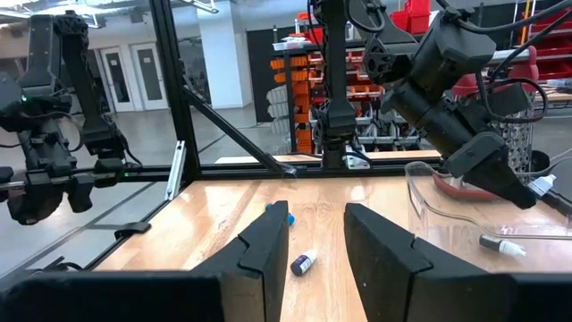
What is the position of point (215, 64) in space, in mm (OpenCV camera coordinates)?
(-1243, -1711, 5069)

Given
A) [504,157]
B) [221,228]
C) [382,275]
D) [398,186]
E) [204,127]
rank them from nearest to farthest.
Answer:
[382,275]
[504,157]
[221,228]
[398,186]
[204,127]

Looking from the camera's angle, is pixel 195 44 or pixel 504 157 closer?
pixel 504 157

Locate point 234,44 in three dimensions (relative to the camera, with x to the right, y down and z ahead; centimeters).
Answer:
(-88.7, -201.0, 491.7)

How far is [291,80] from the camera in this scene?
8.530ft

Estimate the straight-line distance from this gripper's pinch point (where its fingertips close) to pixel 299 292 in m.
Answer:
0.288

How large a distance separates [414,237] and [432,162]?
2.229 feet

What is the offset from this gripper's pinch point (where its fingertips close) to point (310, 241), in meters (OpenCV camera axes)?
(0.027, 0.106, 0.349)

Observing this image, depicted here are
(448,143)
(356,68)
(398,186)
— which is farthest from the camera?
(356,68)

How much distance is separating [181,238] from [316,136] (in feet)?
1.198

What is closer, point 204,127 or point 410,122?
point 410,122

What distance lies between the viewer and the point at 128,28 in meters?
4.688

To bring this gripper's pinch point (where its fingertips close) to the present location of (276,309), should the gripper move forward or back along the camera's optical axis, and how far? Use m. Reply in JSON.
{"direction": "back", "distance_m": 0.031}

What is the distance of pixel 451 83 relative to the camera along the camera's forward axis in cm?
32.7

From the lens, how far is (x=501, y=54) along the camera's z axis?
0.481 m

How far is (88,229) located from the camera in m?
2.365

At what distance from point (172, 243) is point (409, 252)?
1.601 feet

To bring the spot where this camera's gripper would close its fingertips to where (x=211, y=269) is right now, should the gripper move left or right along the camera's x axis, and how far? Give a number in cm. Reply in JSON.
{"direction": "left", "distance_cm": 2.6}

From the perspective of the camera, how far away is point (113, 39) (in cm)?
476.8

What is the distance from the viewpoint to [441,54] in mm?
305

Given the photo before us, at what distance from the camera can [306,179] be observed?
69.4cm

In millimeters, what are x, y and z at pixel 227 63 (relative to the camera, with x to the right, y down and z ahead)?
(-1030, -1726, 5025)

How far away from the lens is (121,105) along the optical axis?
5076 millimetres

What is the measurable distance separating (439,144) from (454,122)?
0.031m

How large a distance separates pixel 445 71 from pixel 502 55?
26.2 centimetres

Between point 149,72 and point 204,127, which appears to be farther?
point 149,72

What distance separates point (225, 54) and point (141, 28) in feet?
4.513
